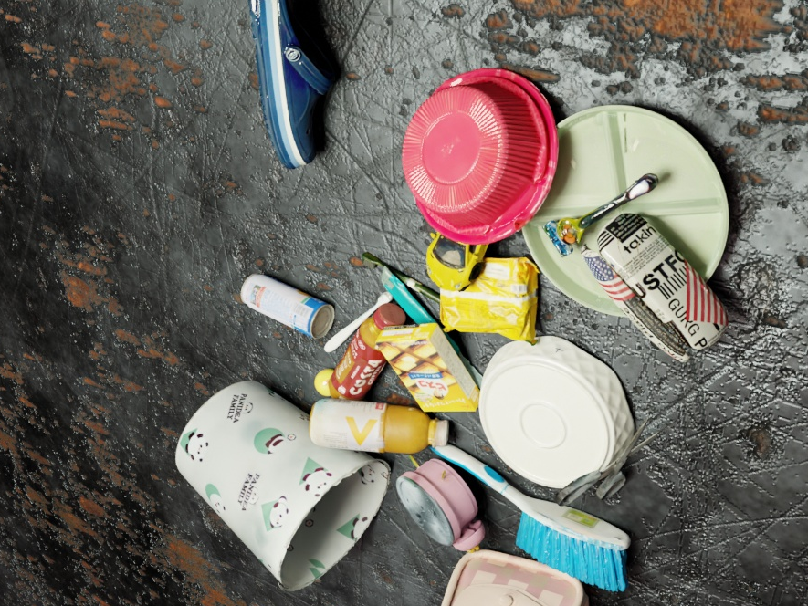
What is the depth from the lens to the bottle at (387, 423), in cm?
115.7
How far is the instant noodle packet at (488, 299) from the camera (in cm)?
100.9
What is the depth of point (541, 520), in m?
1.09
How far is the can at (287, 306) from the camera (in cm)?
120.5
